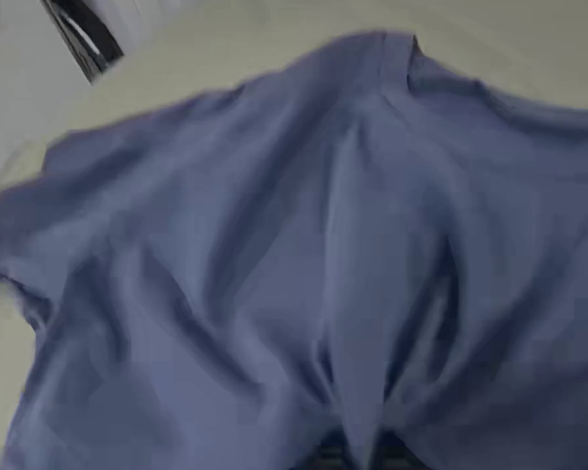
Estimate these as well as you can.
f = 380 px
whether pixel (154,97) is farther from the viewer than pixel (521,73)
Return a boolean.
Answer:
true
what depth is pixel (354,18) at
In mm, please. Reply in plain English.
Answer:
Roughly 299 millimeters.
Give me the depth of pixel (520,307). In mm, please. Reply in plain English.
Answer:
Depth: 148 millimeters.
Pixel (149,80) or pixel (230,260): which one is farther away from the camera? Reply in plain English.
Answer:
It's pixel (149,80).
